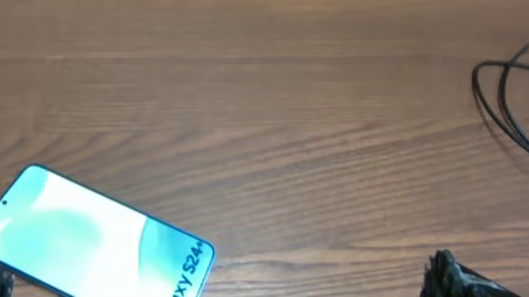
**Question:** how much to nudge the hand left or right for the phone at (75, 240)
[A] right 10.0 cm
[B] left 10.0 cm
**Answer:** B

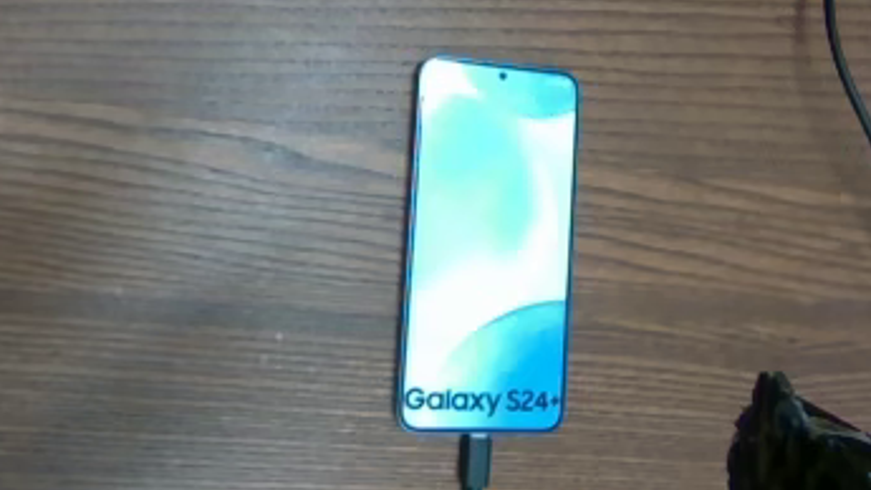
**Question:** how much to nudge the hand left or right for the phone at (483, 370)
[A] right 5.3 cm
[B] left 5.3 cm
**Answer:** A

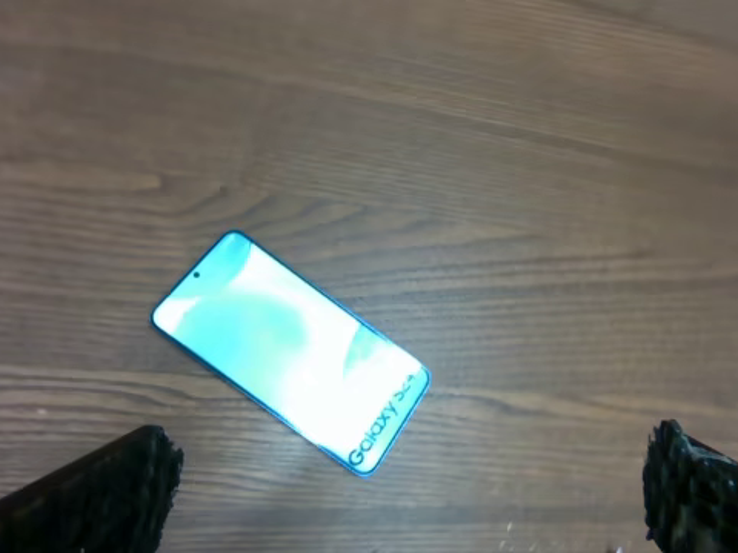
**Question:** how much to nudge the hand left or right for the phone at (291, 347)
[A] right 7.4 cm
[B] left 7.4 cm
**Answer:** B

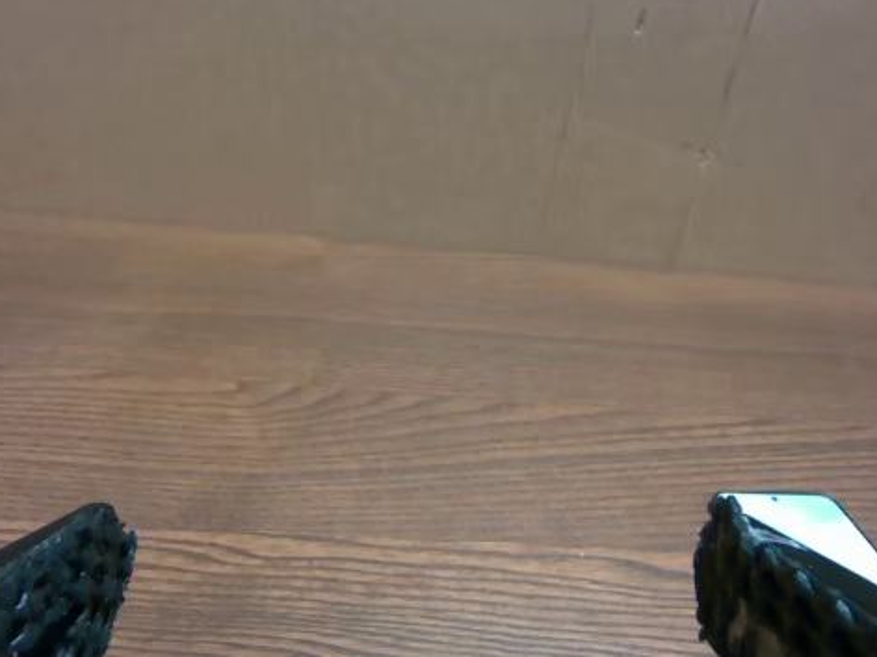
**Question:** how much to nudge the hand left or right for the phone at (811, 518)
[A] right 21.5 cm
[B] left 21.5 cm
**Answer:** A

